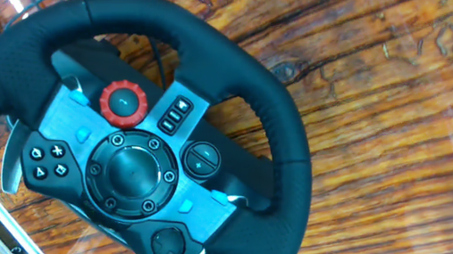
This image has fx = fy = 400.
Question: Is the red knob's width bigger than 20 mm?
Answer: Yes.

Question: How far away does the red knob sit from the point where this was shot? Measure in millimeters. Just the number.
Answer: 307

